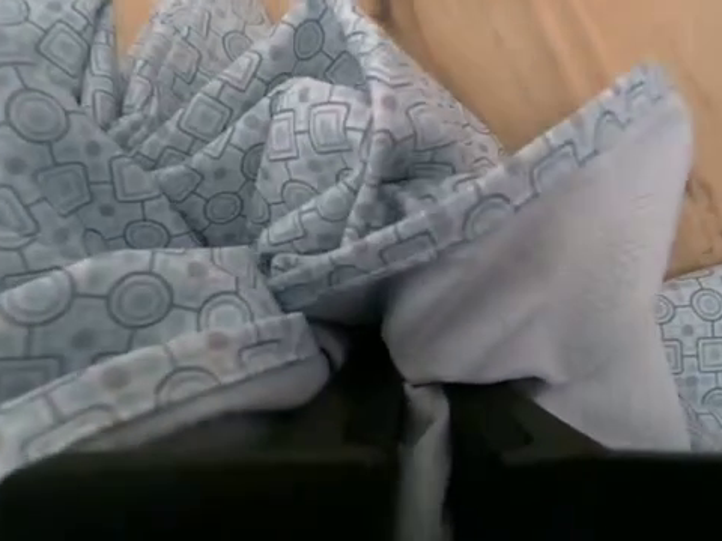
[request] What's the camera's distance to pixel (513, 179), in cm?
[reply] Approx. 7.4cm
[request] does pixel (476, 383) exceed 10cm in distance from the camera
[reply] Nope
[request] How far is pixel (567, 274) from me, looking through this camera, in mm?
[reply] Approx. 82mm
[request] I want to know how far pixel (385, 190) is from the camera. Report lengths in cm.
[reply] Approx. 8.3cm
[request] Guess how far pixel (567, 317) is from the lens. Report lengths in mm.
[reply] Approx. 83mm
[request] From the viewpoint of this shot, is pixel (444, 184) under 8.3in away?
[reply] Yep
